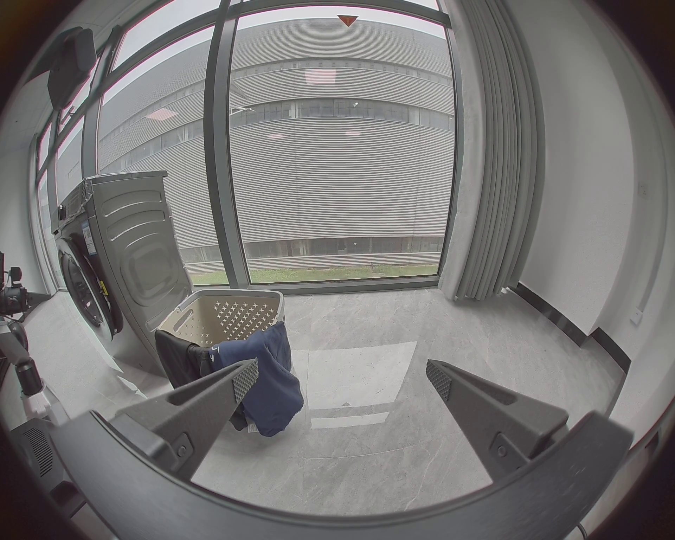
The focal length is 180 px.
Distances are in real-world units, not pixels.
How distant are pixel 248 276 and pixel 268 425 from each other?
0.996 m

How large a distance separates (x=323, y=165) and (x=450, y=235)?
0.962m

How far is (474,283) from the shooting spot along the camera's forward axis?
1.000m

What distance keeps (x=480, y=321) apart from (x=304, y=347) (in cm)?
99.0

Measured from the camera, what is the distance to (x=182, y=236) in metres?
1.025

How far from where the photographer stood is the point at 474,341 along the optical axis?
759 millimetres

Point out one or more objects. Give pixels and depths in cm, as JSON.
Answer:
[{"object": "basket", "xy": [222, 317], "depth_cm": 63.5}]

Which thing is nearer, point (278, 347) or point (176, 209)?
point (278, 347)

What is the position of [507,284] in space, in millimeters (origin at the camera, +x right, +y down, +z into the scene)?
(1297, 110, 1089)

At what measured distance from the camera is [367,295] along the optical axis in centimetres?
119.9

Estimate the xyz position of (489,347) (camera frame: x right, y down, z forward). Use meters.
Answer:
(0.757, 0.387, 0.711)

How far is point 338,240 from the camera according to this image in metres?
1.161

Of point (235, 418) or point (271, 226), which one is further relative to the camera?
point (271, 226)

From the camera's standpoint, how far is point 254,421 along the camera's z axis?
1.261ft

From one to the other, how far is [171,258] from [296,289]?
0.748 metres

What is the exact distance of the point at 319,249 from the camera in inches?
46.25

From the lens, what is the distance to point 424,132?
89.4 cm

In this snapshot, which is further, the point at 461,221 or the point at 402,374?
the point at 461,221
